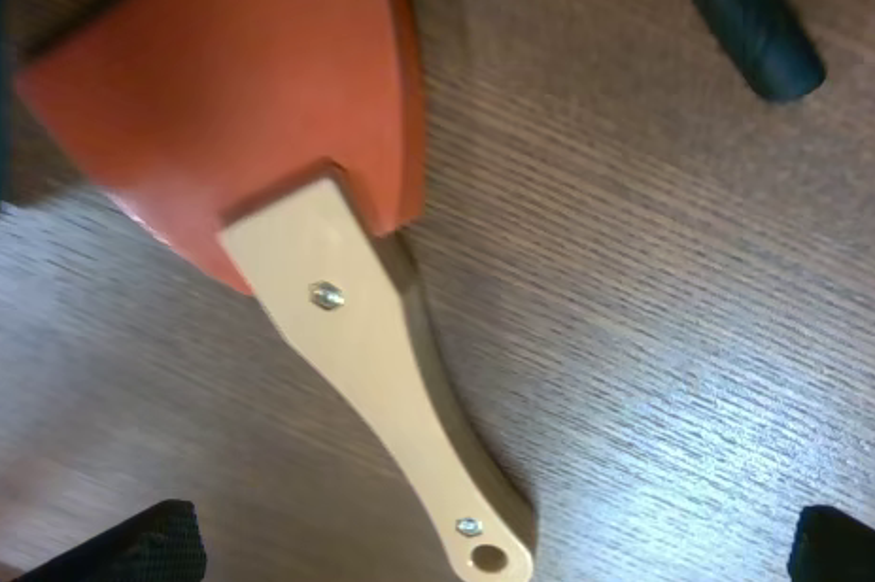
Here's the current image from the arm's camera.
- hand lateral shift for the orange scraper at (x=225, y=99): Left 6.1 centimeters
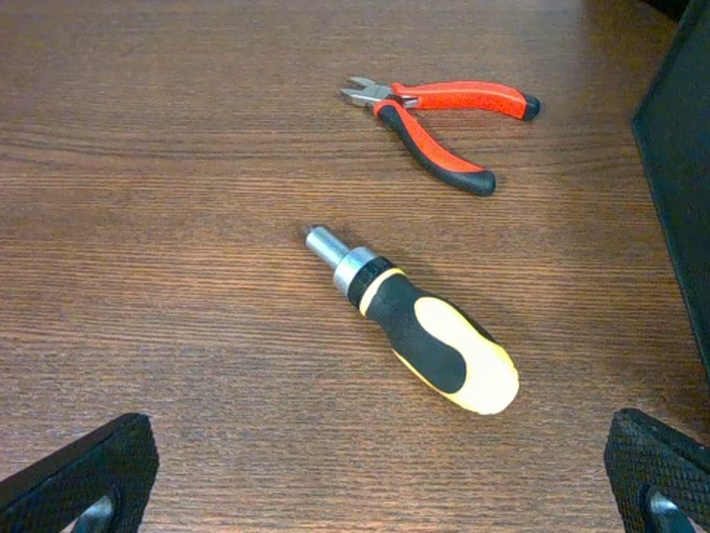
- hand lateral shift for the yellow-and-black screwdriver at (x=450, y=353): Right 2.4 centimeters
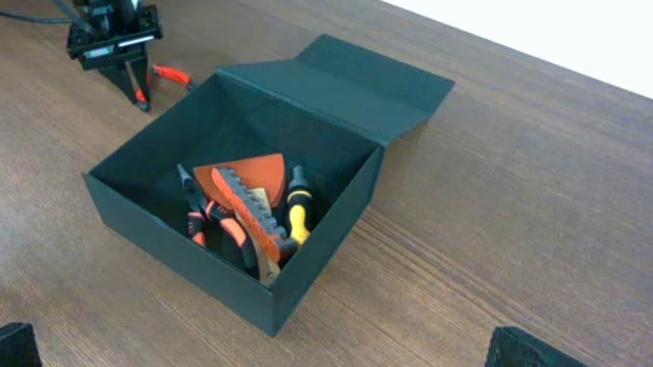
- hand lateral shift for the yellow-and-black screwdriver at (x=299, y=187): Right 3.5 centimeters
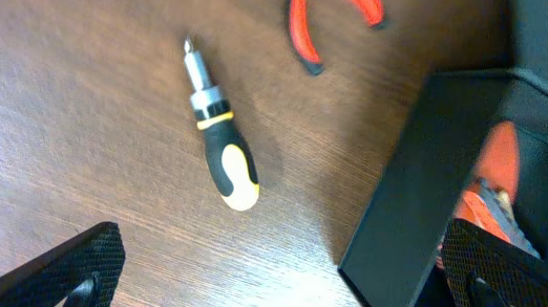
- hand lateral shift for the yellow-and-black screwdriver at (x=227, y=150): Left 3.7 centimeters
